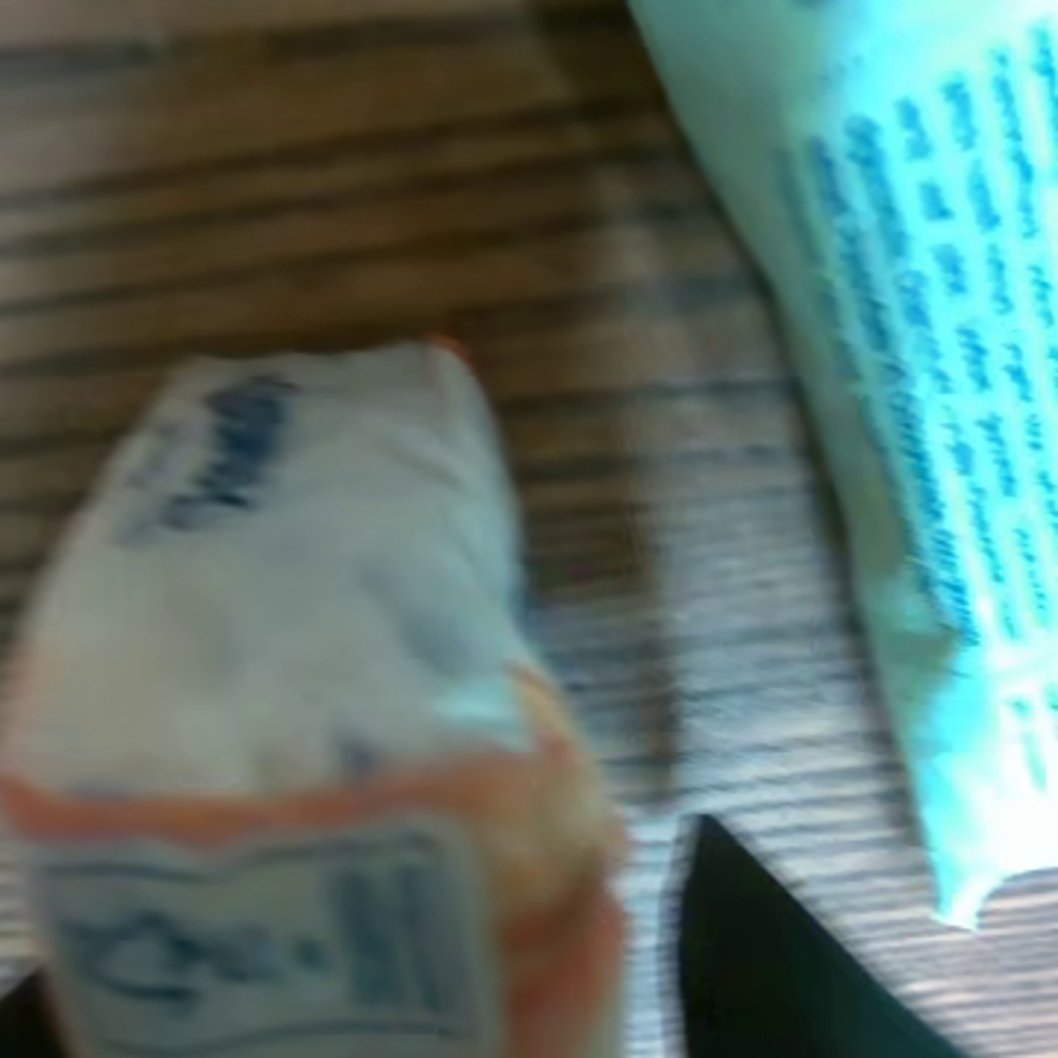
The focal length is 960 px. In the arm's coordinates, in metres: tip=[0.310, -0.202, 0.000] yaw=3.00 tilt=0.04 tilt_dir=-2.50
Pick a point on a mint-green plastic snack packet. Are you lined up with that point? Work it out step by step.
Mint-green plastic snack packet: at (1038, 180)
Where the gripper would land: (427, 812)
Offset right in the picture ≈ 0.034 m
Offset up in the picture ≈ 0.066 m
Picture right, in the arm's axes = (cos(yaw), sin(yaw)) = (cos(3.00), sin(3.00)) = (-0.990, 0.141)
Picture up, in the arm's axes = (-sin(yaw), cos(yaw)) = (-0.141, -0.990)
Move = offset right × picture right + offset up × picture up = 0.034 × (-0.990, 0.141) + 0.066 × (-0.141, -0.990) = (-0.043, -0.061) m
Goal = tip + move = (0.310, -0.202) + (-0.043, -0.061) = (0.267, -0.263) m
Distance to move = √((-0.043)² + (-0.061)²) = 0.075 m
Lined up (within 0.02 m)? 0.075 ≥ 0.02, so no
